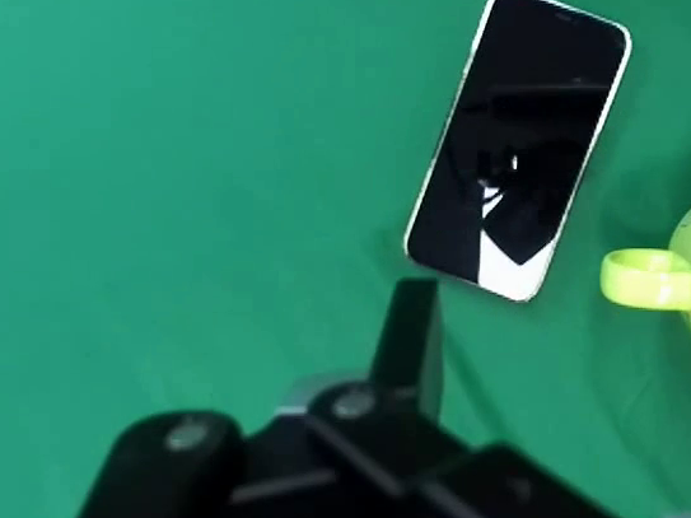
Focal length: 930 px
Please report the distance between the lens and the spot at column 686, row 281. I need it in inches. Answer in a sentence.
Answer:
The spot at column 686, row 281 is at a depth of 15.1in.
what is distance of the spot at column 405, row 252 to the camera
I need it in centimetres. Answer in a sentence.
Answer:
The camera sees the spot at column 405, row 252 at a depth of 48.5cm.
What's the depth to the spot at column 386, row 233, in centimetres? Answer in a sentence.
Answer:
Relative to the camera, the spot at column 386, row 233 sits at a depth of 48.7cm.
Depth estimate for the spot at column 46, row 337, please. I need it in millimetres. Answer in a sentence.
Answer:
In camera coordinates, the spot at column 46, row 337 has a depth of 531mm.
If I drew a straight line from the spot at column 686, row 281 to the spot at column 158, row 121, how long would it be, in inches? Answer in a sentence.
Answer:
The real-world distance between the spot at column 686, row 281 and the spot at column 158, row 121 is approximately 10.9in.
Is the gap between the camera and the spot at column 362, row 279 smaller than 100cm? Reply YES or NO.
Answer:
YES
